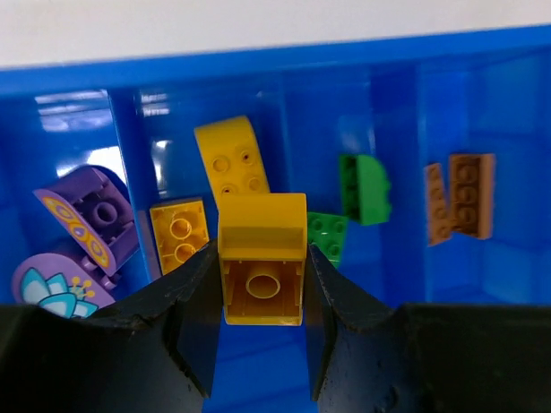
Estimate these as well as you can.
yellow brick pixel ... (262,248)
depth at the surface at (31,8) ... 0.201 m
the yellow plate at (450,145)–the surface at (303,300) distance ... Not visible
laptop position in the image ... No laptop in this image
